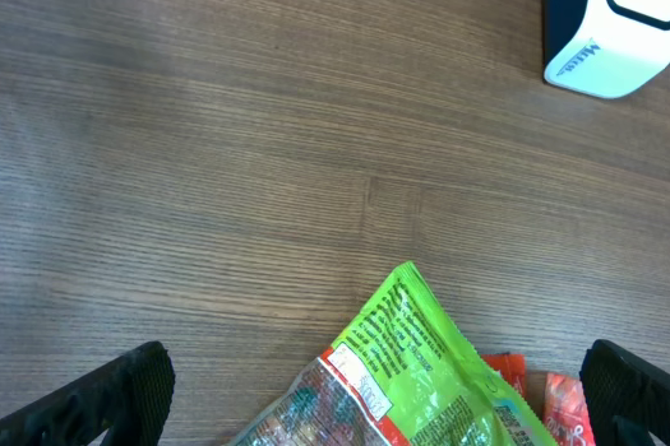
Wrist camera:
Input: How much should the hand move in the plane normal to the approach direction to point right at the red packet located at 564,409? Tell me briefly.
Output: It's 114 mm right and 145 mm down.
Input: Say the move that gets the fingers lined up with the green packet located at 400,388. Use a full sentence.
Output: Before approaching the green packet located at 400,388, the arm must first move 11 mm right and 111 mm down.
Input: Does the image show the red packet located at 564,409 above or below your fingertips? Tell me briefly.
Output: In the image, the red packet located at 564,409 is below the fingertips.
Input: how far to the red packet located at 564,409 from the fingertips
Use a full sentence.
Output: Measured at the fingertips, my distance to the red packet located at 564,409 is 211 mm.
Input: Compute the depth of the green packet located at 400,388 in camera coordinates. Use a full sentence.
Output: The depth at the green packet located at 400,388 is 226 mm.
